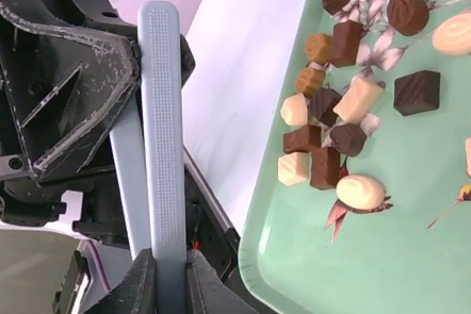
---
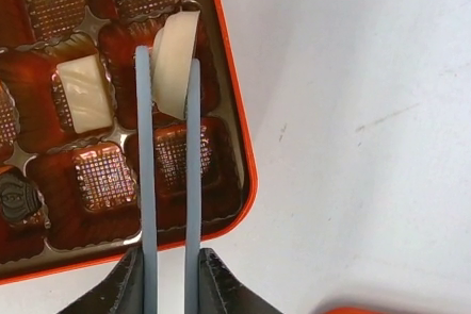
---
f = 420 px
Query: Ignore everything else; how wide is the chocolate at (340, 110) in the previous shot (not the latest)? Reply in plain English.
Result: 23 mm wide.
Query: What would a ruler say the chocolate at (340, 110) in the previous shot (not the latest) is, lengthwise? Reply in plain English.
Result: About 37 mm.
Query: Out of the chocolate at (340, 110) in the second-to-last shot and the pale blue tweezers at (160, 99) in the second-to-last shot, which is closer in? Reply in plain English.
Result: The pale blue tweezers are closer.
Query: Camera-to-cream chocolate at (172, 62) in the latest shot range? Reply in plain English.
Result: About 148 mm from the camera.
